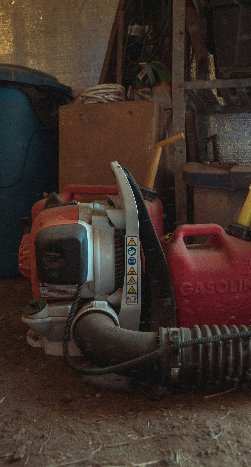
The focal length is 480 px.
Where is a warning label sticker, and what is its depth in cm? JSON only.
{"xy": [132, 269], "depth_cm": 130.1}
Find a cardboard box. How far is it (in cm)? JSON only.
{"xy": [110, 141], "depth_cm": 195.4}
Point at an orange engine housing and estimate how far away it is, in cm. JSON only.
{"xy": [30, 240], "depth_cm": 137.4}
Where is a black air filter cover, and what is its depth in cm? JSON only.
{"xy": [62, 254], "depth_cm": 121.5}
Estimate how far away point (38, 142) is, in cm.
218.0
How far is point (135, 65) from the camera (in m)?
2.413
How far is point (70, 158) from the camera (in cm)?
198.9
